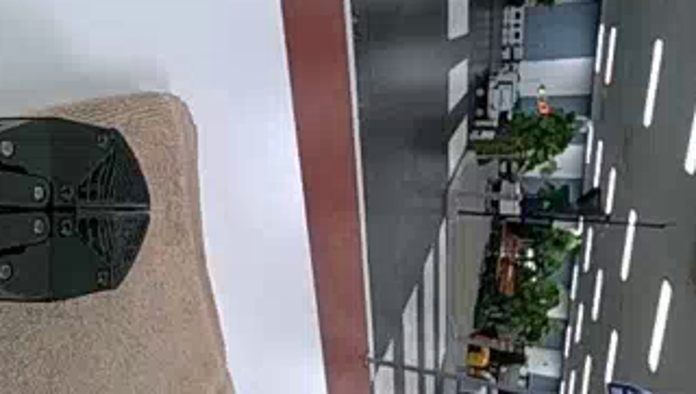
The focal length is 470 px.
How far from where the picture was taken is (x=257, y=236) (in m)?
0.38

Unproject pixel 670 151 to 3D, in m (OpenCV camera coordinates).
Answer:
(4.055, -0.573, 6.292)

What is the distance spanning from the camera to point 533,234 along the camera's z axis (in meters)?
12.57

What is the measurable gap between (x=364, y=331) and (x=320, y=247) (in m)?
1.15

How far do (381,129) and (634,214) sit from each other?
5.87 metres

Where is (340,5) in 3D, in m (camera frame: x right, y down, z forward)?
(-0.052, -1.142, 2.839)

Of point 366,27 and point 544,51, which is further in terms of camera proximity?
point 544,51

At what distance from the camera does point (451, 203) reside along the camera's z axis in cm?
673.3

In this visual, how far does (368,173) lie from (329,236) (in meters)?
0.77

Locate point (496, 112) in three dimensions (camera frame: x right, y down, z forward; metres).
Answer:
(2.712, -1.557, 8.963)

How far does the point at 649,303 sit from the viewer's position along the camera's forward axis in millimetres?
6596

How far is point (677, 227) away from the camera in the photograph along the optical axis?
5.82 m

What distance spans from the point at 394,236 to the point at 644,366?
4588 mm

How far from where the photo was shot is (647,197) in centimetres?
713.8

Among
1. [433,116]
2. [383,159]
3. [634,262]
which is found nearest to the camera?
[383,159]

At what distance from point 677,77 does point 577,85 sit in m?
6.65

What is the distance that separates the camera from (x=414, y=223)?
16.131 feet

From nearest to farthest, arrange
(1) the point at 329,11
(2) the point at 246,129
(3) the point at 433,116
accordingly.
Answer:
(2) the point at 246,129, (1) the point at 329,11, (3) the point at 433,116

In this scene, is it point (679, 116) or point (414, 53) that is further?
point (679, 116)

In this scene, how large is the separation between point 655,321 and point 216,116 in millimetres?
7276

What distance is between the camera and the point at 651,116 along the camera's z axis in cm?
729.7

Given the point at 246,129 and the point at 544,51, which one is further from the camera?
the point at 544,51

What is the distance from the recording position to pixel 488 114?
8960mm
